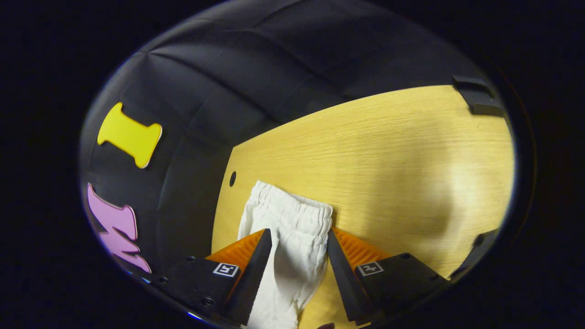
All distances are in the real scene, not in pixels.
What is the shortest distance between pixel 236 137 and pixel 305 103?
1.152ft

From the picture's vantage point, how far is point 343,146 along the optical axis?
0.16 m

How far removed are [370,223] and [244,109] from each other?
65.2cm

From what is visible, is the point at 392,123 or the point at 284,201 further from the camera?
the point at 284,201

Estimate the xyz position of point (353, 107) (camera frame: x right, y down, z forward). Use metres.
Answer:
(0.079, -0.092, 0.168)

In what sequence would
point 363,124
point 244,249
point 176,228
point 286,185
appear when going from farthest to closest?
point 176,228, point 286,185, point 363,124, point 244,249

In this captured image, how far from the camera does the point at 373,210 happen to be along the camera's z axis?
0.11 meters

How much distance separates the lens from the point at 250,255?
0.278 ft

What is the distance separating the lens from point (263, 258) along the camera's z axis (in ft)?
0.30

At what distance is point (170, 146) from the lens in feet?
1.39

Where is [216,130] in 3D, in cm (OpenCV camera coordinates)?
(-34.0, -19.1, 56.5)

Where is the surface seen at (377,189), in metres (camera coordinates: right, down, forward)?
(0.075, 0.022, 0.115)

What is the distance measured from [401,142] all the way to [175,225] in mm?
701

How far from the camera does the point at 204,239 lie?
0.47 meters

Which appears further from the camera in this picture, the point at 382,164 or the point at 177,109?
the point at 177,109

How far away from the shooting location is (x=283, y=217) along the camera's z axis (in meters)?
0.16

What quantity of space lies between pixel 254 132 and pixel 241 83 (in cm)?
26.8

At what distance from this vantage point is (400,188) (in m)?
0.10

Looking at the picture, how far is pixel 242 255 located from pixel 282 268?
80 millimetres

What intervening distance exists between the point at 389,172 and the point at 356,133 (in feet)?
0.21

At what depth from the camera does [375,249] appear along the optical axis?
7.7 cm

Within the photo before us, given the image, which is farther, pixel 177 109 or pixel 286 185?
pixel 177 109

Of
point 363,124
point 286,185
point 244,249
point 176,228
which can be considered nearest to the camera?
point 244,249
